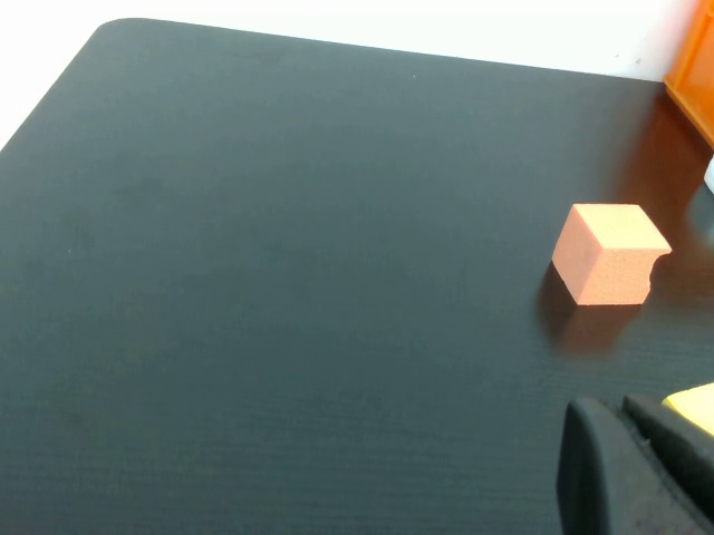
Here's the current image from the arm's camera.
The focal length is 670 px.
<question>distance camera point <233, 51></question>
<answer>0.536m</answer>
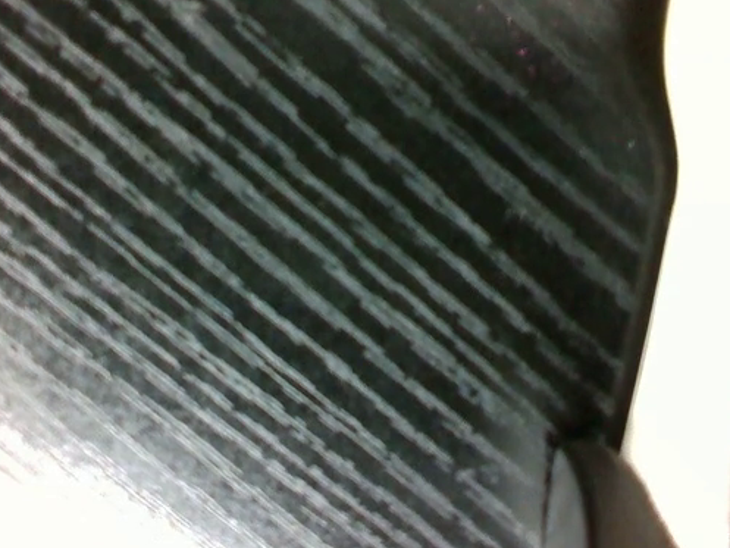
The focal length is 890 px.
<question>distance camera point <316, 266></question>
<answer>0.119m</answer>
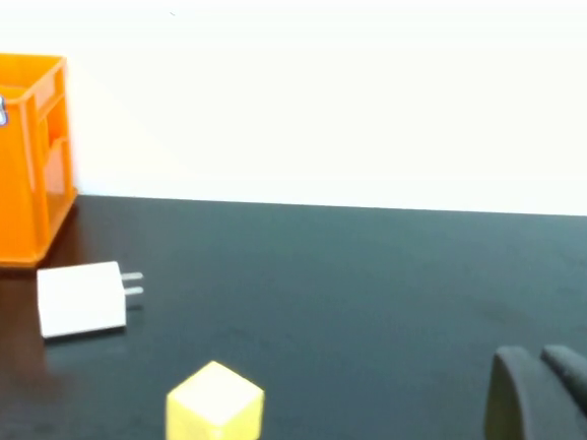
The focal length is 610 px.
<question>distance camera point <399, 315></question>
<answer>0.470m</answer>
